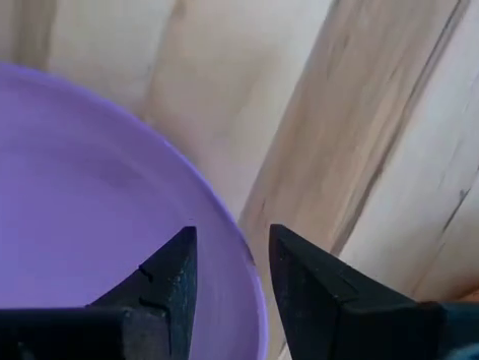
**Looking at the gripper, is the round matte purple plate at (36, 191) off to its left or its right?**
left

**How much farther forward along the gripper's axis is the round matte purple plate at (36, 191) than the fingertips? [cm] No need to be exact.**
3 centimetres

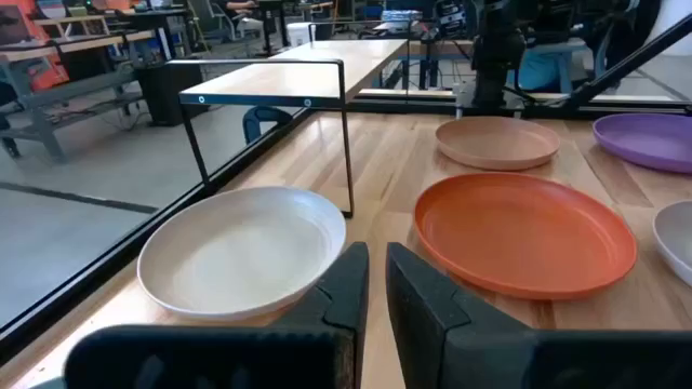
**Looking at the gripper, is the orange-red plate at (517, 232) off to its left or its right?**
right

**How much farther forward along the gripper's axis is the orange-red plate at (517, 232) than the fingertips? [cm] No need to be exact.**
24 centimetres

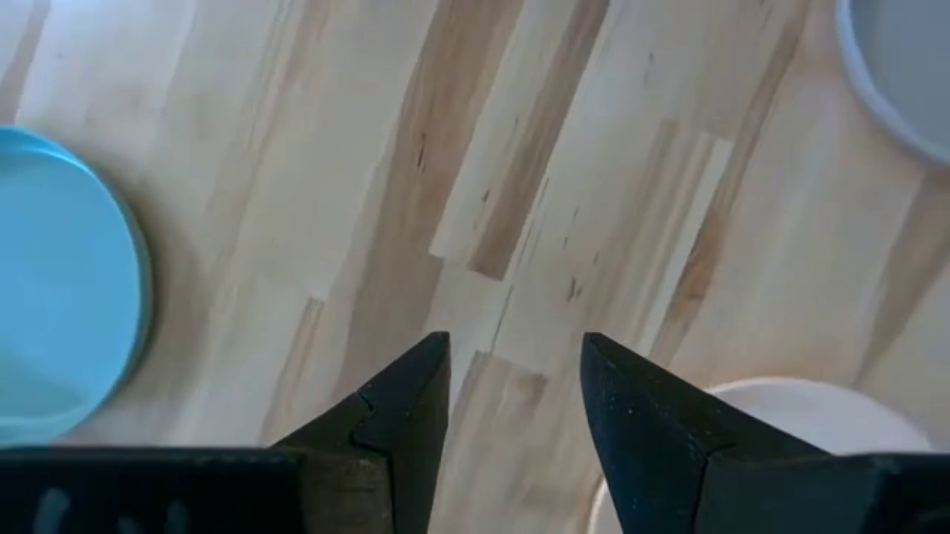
**Looking at the gripper, is the teal plate at (74, 252) off to its left or its right?**
left

**How much farther forward along the gripper's axis is the teal plate at (74, 252) than the fingertips? [cm] No need to be exact.**
18 centimetres

